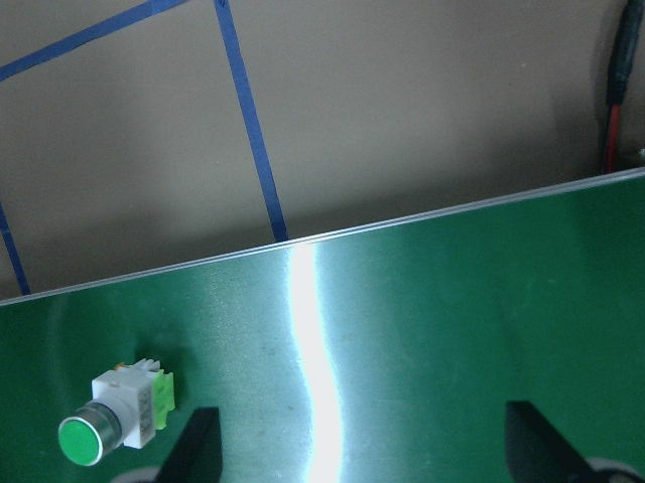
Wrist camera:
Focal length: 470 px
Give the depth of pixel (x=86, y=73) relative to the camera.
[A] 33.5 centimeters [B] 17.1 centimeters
A
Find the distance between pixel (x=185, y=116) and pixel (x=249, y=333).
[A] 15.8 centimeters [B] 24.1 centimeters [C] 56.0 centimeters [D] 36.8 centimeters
A
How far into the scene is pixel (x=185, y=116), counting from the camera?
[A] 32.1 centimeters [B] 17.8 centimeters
A
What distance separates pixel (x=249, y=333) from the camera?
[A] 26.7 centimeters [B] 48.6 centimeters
A
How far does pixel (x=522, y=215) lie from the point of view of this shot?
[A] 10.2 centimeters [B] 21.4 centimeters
B
